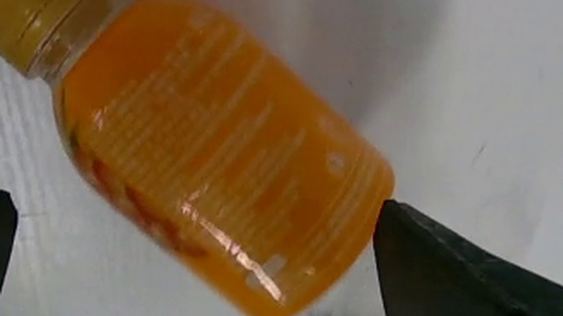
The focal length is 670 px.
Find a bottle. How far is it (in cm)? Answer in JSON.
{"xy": [187, 125], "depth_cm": 16.6}
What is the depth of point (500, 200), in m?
0.249
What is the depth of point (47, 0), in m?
0.173
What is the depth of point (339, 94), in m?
0.228
